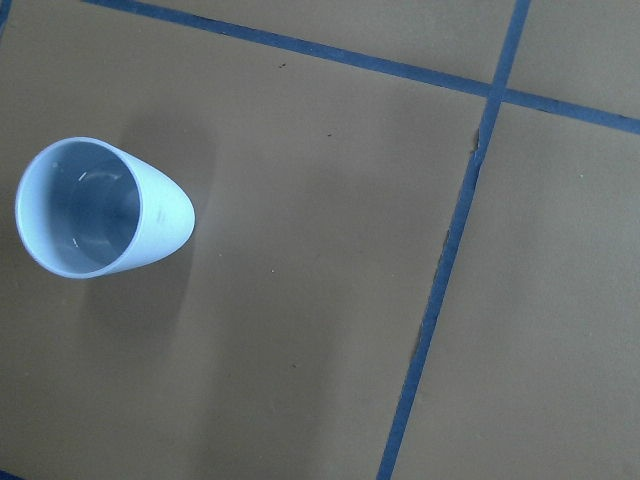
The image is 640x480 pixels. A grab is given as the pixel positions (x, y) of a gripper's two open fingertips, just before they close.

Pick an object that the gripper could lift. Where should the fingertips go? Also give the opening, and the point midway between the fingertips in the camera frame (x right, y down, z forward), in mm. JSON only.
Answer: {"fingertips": [[98, 283], [114, 138]], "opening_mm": 90, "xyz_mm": [-133, -17, 286]}

